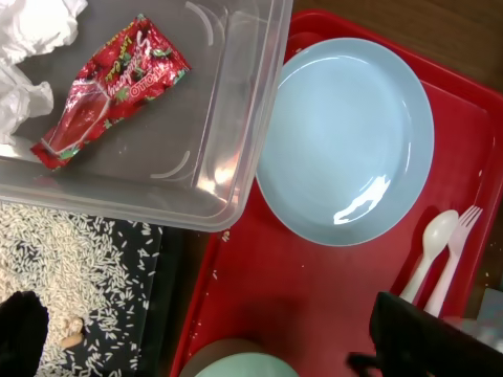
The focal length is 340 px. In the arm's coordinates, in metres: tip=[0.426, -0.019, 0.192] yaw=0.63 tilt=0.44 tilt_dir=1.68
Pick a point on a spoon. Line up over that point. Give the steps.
Spoon: pixel (428, 246)
Where the gripper would land: (155, 210)
Error right in the picture ≈ 0.281 m
Error up in the picture ≈ -0.045 m
Picture right, in the arm's axes = (cos(yaw), sin(yaw)) = (cos(0.63), sin(0.63)) = (0.808, 0.589)
Picture up, in the arm's axes = (-sin(yaw), cos(yaw)) = (-0.589, 0.808)
Move = error right × picture right + error up × picture up = 0.281 × (0.808, 0.589) + (-0.045) × (-0.589, 0.808) = (0.254, 0.129) m
New position = tip + move = (0.426, -0.019) + (0.254, 0.129) = (0.680, 0.110) m
Length of the move = √(0.254² + 0.129²) = 0.285 m
Lined up before the move (within 0.02 m)? 0.285 ≥ 0.02, so no
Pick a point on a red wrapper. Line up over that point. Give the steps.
Red wrapper: pixel (109, 89)
Where the gripper would land: (155, 210)
Error right in the picture ≈ -0.035 m
Error up in the picture ≈ 0.096 m
Picture right, in the arm's axes = (cos(yaw), sin(yaw)) = (cos(0.63), sin(0.63)) = (0.808, 0.589)
Picture up, in the arm's axes = (-sin(yaw), cos(yaw)) = (-0.589, 0.808)
Move = error right × picture right + error up × picture up = -0.035 × (0.808, 0.589) + 0.096 × (-0.589, 0.808) = (-0.085, 0.057) m
New position = tip + move = (0.426, -0.019) + (-0.085, 0.057) = (0.341, 0.038) m
Length of the move = √((-0.085)² + 0.057²) = 0.102 m
Lined up before the move (within 0.02 m)? 0.102 ≥ 0.02, so no
